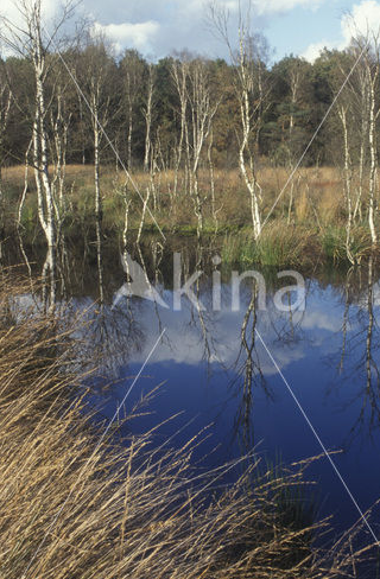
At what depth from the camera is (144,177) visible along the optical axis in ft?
76.2

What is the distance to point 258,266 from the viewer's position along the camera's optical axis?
1330cm

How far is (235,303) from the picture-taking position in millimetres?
10338

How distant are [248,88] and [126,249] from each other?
19.9 feet

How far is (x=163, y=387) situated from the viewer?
635 cm

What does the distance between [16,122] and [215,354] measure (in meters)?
18.9

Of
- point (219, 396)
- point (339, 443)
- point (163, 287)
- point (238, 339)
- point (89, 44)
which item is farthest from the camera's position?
point (89, 44)

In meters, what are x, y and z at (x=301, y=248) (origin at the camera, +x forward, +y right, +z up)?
(13.29, 2.70, 1.00)

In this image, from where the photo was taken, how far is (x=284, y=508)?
3.80 m

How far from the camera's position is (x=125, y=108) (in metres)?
25.6

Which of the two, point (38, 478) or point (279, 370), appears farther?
point (279, 370)

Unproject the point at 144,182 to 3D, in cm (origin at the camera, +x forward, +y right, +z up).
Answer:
(2255, -187, 440)

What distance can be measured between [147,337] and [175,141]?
2144 centimetres

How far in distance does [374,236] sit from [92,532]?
43.3 ft

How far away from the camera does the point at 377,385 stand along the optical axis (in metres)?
6.38

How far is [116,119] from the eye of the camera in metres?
26.3

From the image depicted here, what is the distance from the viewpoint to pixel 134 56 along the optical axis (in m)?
30.4

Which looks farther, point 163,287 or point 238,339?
point 163,287

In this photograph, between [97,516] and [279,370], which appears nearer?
[97,516]

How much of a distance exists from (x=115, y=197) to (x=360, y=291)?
40.7 ft

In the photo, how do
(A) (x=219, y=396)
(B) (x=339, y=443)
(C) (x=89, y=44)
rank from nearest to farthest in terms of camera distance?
(B) (x=339, y=443), (A) (x=219, y=396), (C) (x=89, y=44)

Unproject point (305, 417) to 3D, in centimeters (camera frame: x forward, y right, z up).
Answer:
(559, 118, -130)

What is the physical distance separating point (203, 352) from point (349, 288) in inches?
194
